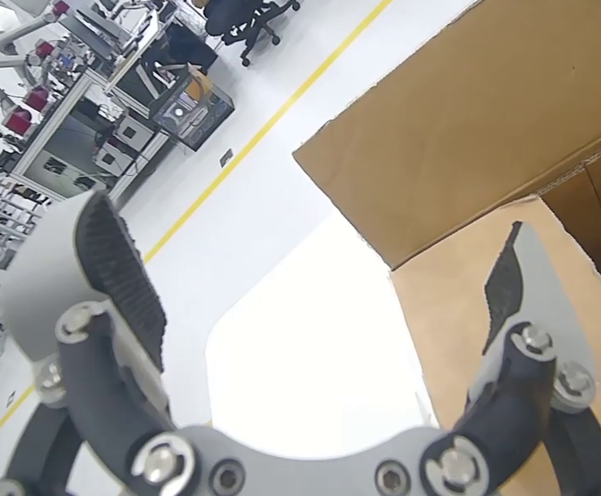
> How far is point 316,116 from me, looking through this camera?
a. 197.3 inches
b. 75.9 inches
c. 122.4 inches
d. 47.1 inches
b
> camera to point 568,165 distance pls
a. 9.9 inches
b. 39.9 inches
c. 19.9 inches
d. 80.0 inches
a
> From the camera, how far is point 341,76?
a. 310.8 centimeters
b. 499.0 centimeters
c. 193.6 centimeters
c
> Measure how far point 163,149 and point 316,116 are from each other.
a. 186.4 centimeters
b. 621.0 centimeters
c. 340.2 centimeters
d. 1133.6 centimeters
a
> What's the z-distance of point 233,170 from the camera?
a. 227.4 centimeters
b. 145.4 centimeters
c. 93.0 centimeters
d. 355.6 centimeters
a
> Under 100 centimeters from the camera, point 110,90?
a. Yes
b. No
b
